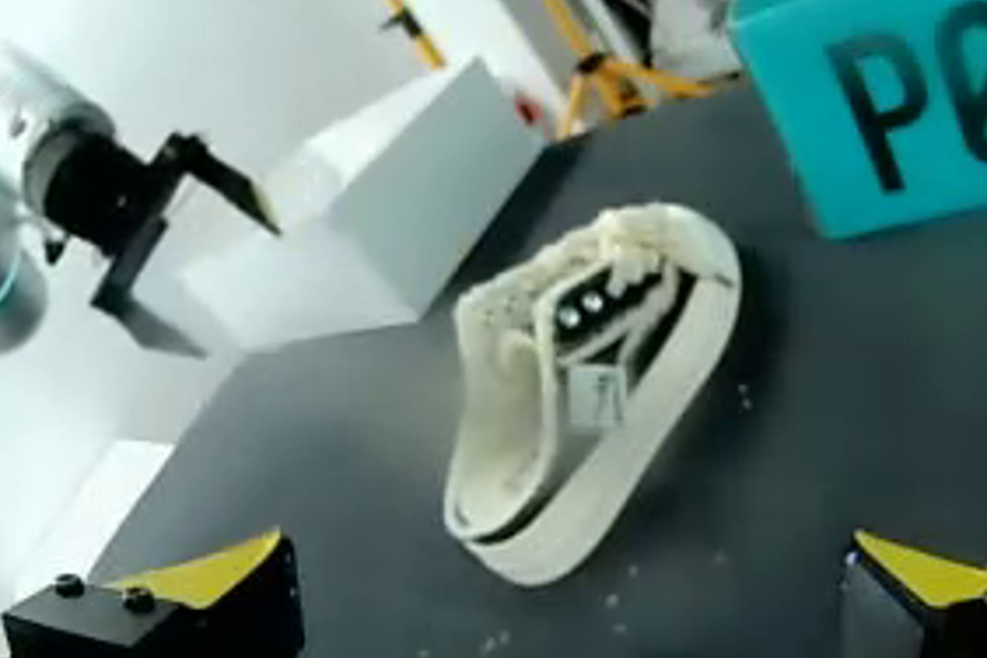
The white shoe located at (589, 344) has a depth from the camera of 14.9 inches.
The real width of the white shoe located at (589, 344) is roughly 5.3 inches.
